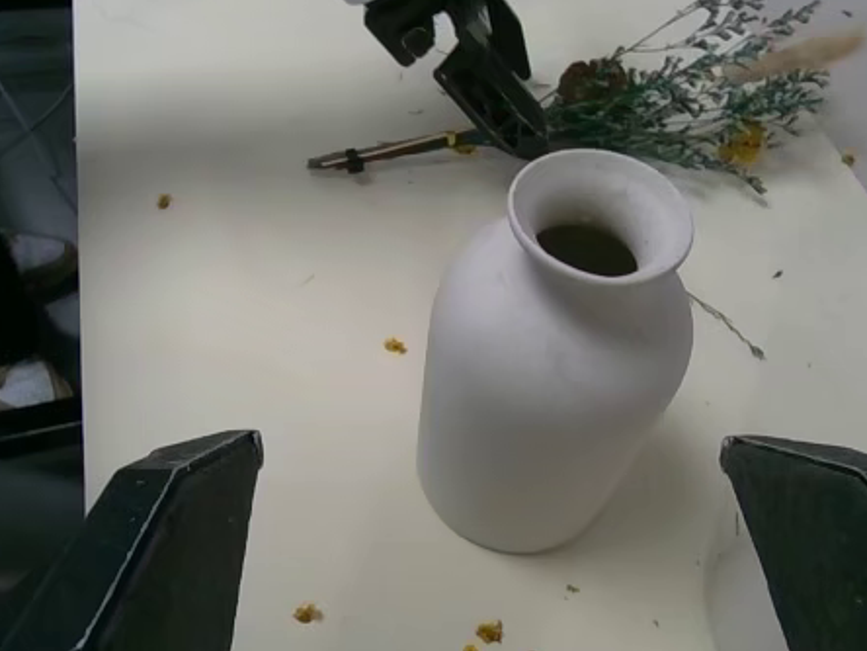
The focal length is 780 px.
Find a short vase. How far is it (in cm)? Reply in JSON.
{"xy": [567, 382], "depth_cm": 19.9}
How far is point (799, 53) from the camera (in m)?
0.38
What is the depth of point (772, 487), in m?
0.09
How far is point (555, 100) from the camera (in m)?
0.40
